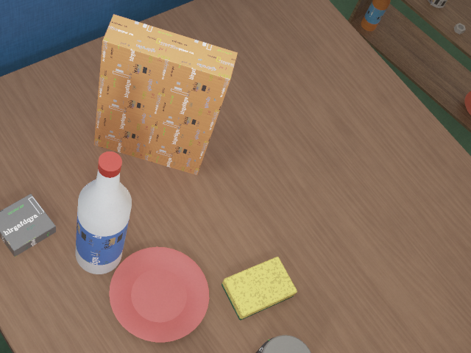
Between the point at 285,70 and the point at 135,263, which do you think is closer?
the point at 135,263

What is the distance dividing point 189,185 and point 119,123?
173 mm

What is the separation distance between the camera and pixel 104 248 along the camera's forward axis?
104.5 centimetres

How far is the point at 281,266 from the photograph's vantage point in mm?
1187

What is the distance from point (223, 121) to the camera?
1339 mm

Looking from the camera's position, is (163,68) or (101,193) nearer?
(101,193)

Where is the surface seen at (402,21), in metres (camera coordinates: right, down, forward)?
(0.650, -0.604, 2.710)

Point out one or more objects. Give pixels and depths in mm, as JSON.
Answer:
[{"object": "sponge", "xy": [258, 287], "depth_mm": 1158}, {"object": "plate", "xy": [159, 294], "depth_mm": 1137}]

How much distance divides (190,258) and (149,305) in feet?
0.343

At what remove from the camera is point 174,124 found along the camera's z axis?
1.147 m

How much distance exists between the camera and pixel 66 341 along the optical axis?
1.071 meters

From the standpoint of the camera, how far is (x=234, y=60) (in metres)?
1.041

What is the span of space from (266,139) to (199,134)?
0.716 ft

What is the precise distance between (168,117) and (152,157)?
0.134 m

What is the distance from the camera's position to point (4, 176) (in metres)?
1.184

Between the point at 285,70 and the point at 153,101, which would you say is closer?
the point at 153,101

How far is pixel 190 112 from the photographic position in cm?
110.9

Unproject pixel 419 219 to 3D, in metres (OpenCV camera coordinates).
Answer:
(0.352, 0.082, 1.326)
